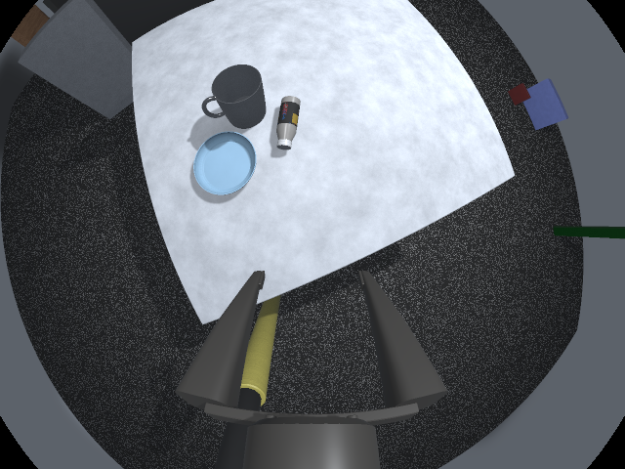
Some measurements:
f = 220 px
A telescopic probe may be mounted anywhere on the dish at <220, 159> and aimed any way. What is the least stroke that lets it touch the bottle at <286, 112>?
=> 4.5 cm
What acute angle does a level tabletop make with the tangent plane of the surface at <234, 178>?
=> 0 degrees
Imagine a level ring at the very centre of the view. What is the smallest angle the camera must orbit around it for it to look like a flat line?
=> 85 degrees
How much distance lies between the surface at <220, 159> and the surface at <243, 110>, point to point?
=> 12.4 cm
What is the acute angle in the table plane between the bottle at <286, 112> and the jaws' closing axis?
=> 84 degrees
